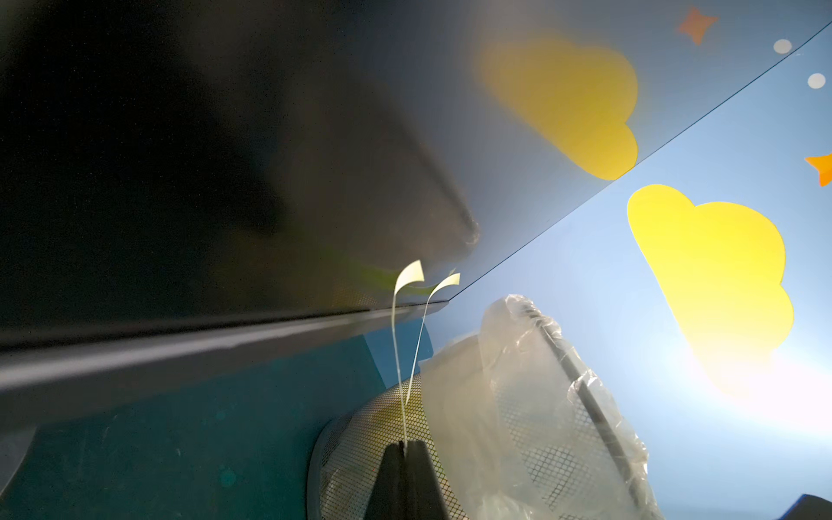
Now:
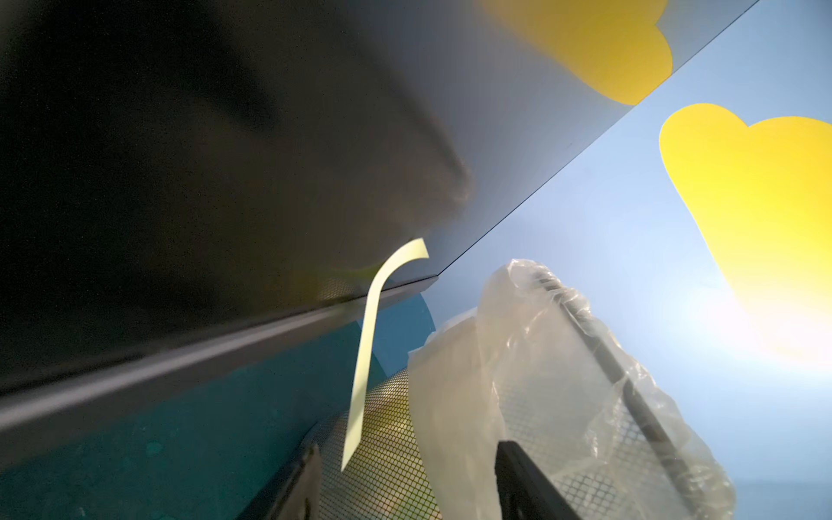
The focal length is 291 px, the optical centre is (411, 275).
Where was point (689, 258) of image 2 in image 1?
[651, 308]
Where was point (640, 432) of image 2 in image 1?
[588, 416]
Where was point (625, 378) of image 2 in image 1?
[581, 379]
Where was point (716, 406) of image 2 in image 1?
[674, 441]
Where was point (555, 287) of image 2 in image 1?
[537, 316]
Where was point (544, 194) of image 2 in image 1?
[534, 243]
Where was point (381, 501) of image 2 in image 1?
hidden
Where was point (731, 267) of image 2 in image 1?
[685, 319]
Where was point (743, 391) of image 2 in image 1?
[696, 428]
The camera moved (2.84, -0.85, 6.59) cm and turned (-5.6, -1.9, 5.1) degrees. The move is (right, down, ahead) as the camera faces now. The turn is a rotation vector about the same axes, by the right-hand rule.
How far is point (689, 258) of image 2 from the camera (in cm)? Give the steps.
In image 1: (651, 308)
Lens distortion: small
Corrected for the turn = (651, 308) rotated by (5.6, 1.9, -5.1) degrees = (668, 258)
Shift in x = 668 − 689 = -21 px
Pixels from centre = 668 − 411 = 257 px
Depth = (focal length × move right − pixels from centre × move ahead) / shift = (291 × 2.84 − 257 × 6.59) / (-21) = (826.44 − 1693.63) / (-21) = -867.19 / (-21) = 41.3 cm
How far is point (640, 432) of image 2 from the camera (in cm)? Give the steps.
In image 1: (588, 416)
Lens distortion: small, but non-square pixels can throw off triangulation
Depth by eye ≈ 13.1 cm
